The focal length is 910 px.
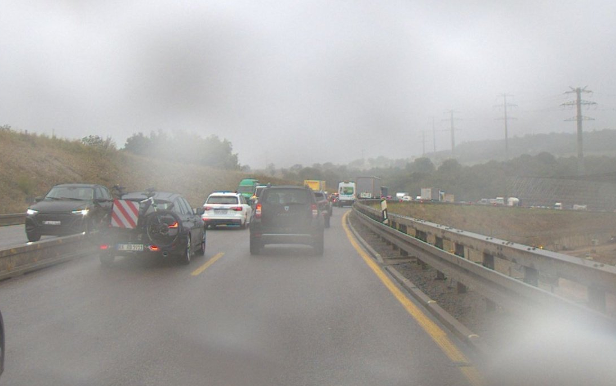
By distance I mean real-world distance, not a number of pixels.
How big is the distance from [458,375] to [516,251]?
223 centimetres

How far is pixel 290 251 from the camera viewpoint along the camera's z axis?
69.7 feet

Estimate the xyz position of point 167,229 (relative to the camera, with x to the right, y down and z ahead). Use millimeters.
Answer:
(-2644, 654, 17087)

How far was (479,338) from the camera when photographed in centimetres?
881

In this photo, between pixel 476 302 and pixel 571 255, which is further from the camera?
pixel 476 302

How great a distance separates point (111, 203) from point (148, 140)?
1.31 m

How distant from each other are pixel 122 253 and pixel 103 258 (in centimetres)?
37

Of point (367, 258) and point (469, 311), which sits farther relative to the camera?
point (367, 258)

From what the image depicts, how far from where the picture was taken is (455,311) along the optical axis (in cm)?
1124

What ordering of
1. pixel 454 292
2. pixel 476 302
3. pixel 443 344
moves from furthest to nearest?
pixel 454 292, pixel 476 302, pixel 443 344

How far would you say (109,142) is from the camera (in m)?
16.8

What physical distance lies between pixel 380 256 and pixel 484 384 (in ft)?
43.8

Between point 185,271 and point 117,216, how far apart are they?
62.8 inches

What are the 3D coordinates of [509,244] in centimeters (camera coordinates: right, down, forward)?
(220, 54, 991)

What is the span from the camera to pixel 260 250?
2116 centimetres

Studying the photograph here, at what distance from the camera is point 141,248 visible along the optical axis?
1684 cm

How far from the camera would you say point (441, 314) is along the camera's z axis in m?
11.0

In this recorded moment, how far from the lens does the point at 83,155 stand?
16706mm

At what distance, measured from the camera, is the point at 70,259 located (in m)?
16.6

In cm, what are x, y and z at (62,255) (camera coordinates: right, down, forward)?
(-503, 122, 1859)

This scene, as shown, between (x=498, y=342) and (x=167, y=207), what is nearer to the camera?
(x=498, y=342)

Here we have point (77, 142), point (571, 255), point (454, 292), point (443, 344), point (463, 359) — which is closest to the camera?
point (571, 255)

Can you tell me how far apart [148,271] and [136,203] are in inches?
47.8
